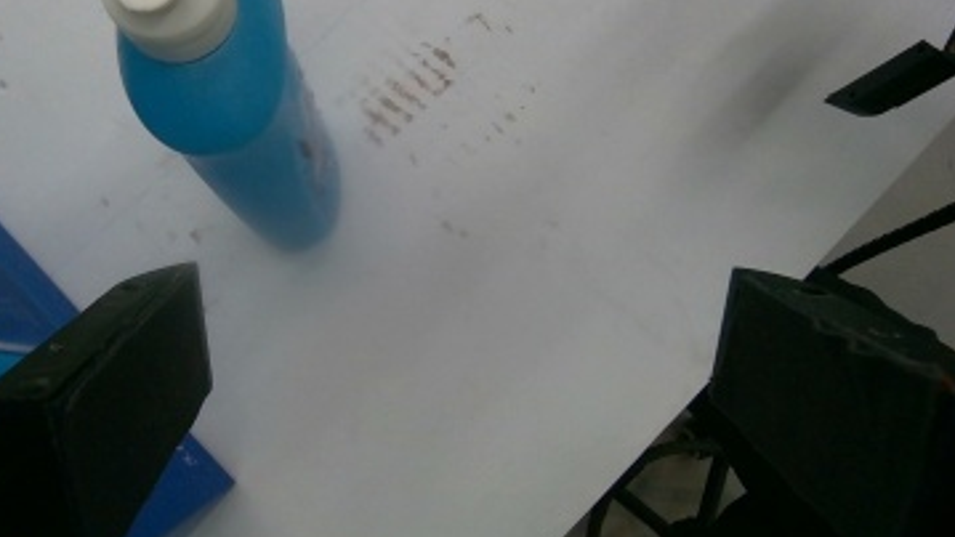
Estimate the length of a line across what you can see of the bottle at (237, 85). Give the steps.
Actual size ≈ 5.2 cm
Opposite edges: (138, 119), (297, 65)
Size in the image = √((297 - 138)² + (119 - 65)²) = 168 px
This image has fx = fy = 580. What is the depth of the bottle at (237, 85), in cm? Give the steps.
Depth = focal length × actual size / size in the image = 580 × 5.2 / 168 = 18.0 cm
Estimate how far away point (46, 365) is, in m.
0.067
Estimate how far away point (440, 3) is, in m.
0.355
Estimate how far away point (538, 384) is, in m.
0.319
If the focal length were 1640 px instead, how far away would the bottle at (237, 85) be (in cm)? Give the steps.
Depth = focal length × actual size / size in the image = 1640 × 5.2 / 168 = 50.8 cm
